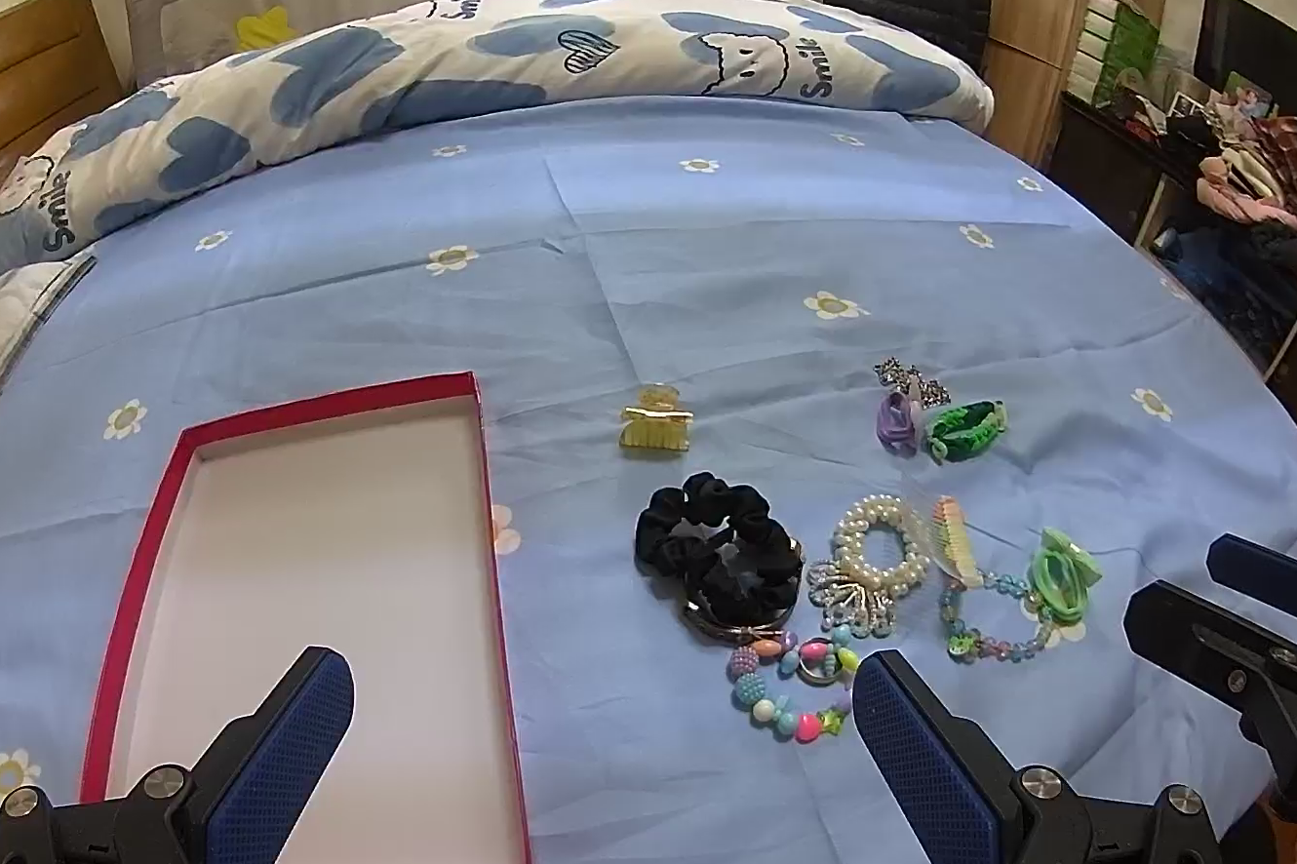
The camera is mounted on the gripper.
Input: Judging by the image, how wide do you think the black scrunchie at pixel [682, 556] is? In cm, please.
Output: 6
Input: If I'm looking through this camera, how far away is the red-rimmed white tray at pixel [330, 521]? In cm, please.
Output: 32
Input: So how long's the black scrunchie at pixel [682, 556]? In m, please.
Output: 0.09
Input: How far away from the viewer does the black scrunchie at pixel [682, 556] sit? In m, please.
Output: 0.28
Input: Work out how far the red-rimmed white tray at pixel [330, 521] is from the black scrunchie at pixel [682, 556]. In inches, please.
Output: 8
